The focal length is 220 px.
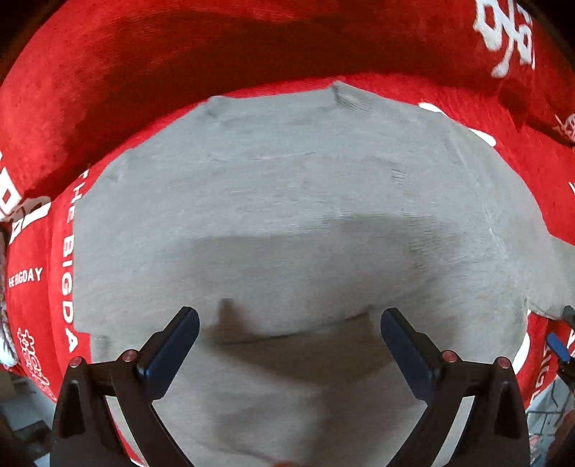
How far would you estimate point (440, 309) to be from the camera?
0.501 ft

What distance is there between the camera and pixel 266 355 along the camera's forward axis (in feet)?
0.509

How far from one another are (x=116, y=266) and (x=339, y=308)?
223mm

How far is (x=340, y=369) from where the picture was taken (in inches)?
5.83

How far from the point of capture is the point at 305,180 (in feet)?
0.601

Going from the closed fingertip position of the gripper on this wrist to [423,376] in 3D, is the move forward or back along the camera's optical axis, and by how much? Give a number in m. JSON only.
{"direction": "back", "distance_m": 0.068}

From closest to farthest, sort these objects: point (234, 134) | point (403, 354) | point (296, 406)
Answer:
point (403, 354) < point (296, 406) < point (234, 134)

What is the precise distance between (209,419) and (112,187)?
0.275m

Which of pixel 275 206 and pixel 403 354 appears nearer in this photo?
pixel 403 354

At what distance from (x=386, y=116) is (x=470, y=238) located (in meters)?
0.151

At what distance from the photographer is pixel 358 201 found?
17.7 cm

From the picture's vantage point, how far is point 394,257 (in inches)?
6.51

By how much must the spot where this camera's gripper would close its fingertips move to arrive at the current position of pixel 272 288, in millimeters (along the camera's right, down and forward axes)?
(-13, -2, 35)

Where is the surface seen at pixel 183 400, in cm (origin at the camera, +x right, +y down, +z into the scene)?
(-9.9, 14.5, 15.2)

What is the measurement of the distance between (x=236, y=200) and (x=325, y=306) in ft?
0.369

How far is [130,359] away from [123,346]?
0.515ft

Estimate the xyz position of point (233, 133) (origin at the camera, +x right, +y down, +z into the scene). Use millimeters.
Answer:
(-56, -111, 197)

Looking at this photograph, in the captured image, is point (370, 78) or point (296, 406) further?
point (370, 78)

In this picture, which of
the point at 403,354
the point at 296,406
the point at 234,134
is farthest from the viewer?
the point at 234,134

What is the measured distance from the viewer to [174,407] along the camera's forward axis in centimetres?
15.1

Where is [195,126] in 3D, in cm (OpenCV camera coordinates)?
(-10.1, -12.7, 20.2)

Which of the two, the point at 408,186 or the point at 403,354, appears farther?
the point at 408,186

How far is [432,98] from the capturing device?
20.0cm

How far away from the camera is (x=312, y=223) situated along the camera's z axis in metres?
0.175

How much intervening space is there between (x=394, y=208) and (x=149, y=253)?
0.743ft

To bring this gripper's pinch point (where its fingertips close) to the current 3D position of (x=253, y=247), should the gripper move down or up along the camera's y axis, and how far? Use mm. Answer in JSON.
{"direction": "up", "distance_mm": 32}

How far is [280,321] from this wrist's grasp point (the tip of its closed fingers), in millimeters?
37
